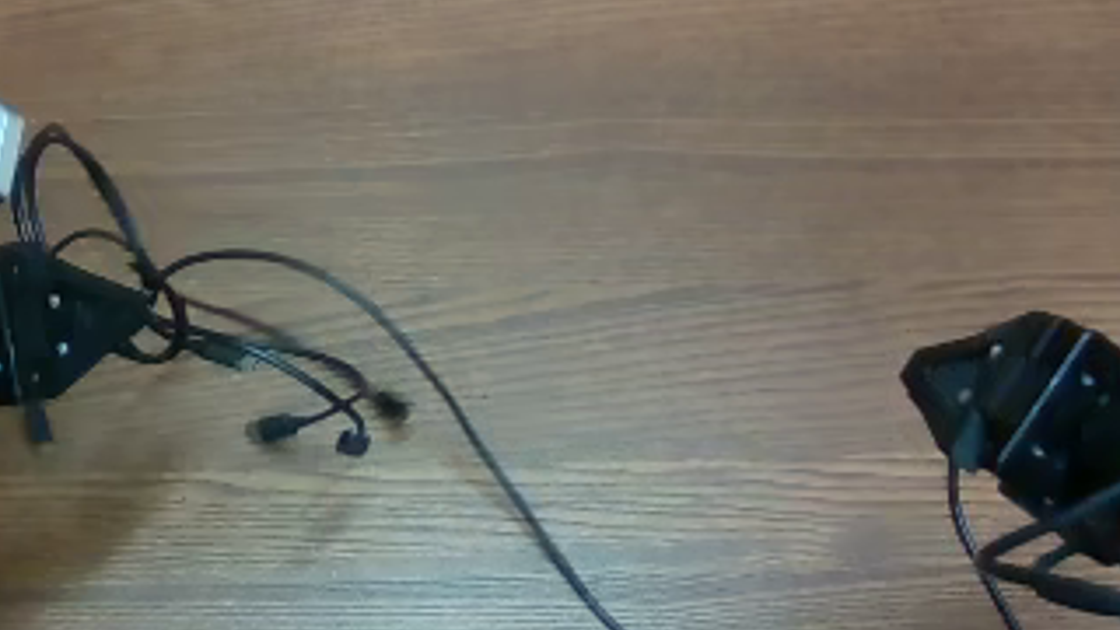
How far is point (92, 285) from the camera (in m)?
0.730
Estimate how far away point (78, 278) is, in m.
0.723
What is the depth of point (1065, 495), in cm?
61.7
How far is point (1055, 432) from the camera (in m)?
0.610
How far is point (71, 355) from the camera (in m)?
0.714
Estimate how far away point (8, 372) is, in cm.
66.2
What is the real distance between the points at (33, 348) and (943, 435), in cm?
38.1
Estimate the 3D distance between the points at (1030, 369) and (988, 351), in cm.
3.0
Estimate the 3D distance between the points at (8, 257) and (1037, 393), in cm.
40.8
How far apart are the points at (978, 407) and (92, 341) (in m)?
0.378
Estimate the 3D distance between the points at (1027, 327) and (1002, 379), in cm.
2.3
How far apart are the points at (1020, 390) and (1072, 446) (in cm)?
3.0
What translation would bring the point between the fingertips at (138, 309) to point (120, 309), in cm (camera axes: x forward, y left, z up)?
-1.2, 0.7, -0.2
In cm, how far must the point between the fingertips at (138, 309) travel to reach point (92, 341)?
3.8
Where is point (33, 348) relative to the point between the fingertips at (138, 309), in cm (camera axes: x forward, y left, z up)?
-6.2, 3.8, -2.4
